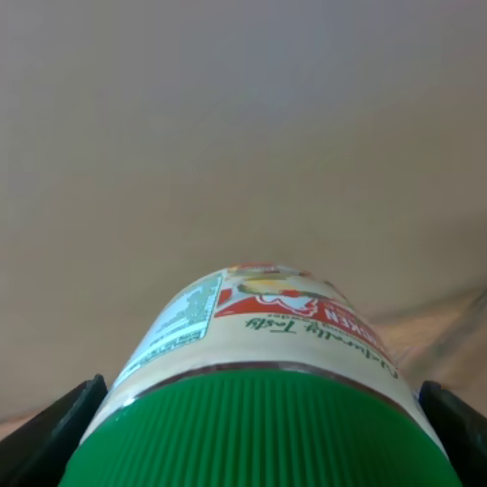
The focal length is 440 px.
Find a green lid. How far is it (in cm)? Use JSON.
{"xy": [236, 426], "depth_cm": 6.0}
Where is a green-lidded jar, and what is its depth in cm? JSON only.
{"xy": [260, 398], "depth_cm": 6.3}
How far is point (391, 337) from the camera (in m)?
0.27
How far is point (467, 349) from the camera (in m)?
0.24
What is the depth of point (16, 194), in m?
0.23
